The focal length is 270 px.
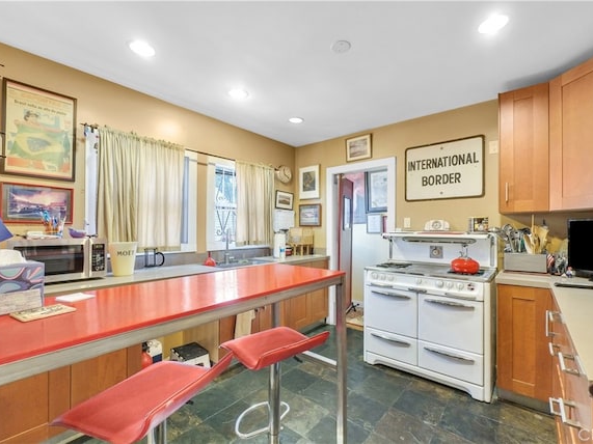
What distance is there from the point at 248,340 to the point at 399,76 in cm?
221

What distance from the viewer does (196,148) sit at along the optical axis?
2950 mm

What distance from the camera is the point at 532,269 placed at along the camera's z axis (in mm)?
2144

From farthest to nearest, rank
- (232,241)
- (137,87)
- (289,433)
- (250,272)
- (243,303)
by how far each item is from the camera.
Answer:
(232,241)
(137,87)
(289,433)
(250,272)
(243,303)

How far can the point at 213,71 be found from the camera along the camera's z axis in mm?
2148

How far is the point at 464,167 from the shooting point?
2.69m

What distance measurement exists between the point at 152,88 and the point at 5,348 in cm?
247

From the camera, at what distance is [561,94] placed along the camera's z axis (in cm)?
194

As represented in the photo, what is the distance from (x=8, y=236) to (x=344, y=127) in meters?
3.12

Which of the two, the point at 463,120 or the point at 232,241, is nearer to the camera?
the point at 463,120

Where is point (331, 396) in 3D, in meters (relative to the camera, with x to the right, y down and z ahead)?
(0.28, 1.35, 2.11)

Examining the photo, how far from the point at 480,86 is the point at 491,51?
0.54m

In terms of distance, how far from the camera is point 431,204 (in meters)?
2.91

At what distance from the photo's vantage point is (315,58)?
6.46 feet

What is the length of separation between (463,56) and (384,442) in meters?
2.60

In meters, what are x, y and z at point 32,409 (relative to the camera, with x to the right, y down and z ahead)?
(-1.45, 1.03, 1.55)

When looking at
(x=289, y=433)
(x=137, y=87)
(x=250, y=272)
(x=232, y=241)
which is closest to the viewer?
(x=250, y=272)

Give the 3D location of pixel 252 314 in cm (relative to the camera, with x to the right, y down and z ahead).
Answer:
(-42, 92, 272)

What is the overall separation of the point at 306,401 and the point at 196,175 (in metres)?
2.36

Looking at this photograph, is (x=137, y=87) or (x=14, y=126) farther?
(x=137, y=87)

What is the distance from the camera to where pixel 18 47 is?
192 centimetres

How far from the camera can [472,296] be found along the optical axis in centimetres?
204

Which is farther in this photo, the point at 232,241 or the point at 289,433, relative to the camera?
the point at 232,241
